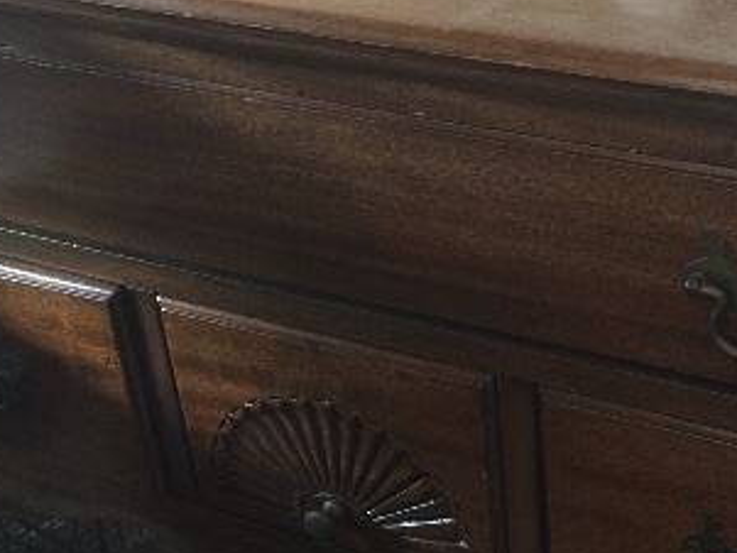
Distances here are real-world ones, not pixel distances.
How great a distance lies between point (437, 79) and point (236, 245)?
0.65 ft

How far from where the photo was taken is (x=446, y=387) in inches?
33.6

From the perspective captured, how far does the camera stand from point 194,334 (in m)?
0.94

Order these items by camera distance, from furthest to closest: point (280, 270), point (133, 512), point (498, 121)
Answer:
point (133, 512)
point (280, 270)
point (498, 121)

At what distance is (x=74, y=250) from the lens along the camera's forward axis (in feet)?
3.17

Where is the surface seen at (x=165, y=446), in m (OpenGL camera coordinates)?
(-0.13, -0.11, -1.02)

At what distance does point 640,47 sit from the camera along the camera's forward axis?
689mm

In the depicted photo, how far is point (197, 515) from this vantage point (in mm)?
1041

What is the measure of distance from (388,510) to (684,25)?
37 centimetres

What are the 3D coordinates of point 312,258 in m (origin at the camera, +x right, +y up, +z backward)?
(-0.03, 0.01, -0.86)

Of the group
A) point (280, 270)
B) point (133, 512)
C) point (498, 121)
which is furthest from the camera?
point (133, 512)

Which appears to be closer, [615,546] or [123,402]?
[615,546]

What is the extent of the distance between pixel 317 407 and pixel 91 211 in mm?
179

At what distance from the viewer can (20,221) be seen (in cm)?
98

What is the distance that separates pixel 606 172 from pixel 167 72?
0.85ft

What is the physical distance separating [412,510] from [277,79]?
281 millimetres

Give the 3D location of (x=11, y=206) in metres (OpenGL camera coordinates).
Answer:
(-0.22, 0.04, -0.98)

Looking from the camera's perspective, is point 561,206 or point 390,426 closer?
point 561,206

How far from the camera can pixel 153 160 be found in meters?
0.89

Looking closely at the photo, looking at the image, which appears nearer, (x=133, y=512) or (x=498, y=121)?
(x=498, y=121)

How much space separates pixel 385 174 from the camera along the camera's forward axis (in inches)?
31.5

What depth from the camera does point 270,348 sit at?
0.91 meters

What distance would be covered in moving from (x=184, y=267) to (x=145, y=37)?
0.15m
